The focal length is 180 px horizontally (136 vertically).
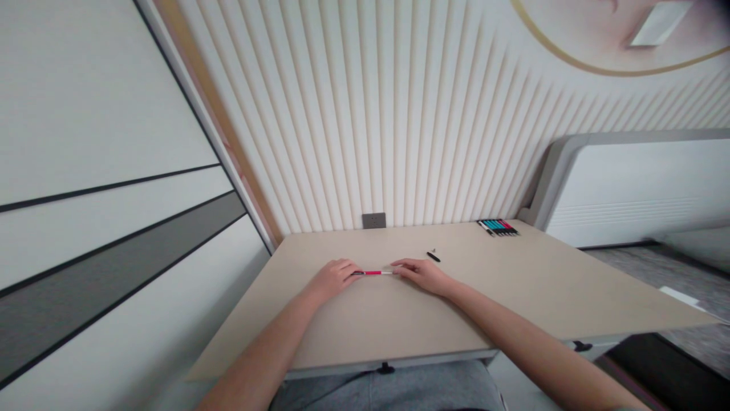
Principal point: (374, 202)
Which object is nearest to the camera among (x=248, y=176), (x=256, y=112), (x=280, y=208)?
(x=256, y=112)

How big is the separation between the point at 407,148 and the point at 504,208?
534mm

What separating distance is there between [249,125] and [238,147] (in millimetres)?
91

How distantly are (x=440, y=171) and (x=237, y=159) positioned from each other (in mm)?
630

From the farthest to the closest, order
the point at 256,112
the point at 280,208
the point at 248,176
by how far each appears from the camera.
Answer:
the point at 280,208, the point at 248,176, the point at 256,112

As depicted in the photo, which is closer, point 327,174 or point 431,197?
point 327,174

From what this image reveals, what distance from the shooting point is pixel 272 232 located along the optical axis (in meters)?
0.690

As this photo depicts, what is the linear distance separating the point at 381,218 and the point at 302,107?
50.5cm

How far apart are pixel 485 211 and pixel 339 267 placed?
0.639 metres

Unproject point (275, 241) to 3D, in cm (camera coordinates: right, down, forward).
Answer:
(-39.0, 20.4, 71.2)

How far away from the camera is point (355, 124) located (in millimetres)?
502

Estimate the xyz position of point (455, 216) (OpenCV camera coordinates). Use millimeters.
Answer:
(330, 74, 730)

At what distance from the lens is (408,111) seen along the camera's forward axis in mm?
495

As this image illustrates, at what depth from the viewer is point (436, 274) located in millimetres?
380

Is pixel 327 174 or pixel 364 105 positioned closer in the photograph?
pixel 364 105

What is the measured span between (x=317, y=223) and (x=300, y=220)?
0.199 ft

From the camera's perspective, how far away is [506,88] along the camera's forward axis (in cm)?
48.6

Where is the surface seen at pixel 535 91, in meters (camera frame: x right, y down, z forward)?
(0.447, -0.405, 0.499)

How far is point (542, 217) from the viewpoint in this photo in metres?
0.678

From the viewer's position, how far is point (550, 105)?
0.524m

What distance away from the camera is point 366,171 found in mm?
579

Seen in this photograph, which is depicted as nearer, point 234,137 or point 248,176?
point 234,137

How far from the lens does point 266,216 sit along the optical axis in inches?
25.59
